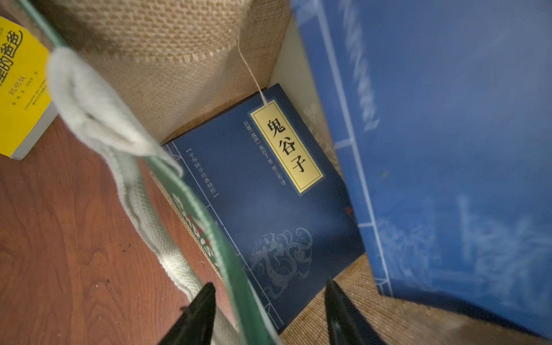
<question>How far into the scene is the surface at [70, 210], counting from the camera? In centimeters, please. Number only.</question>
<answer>23.9</answer>
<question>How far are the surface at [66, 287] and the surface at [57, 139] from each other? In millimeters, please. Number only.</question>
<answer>173</answer>
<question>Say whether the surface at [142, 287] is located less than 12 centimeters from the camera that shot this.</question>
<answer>no</answer>
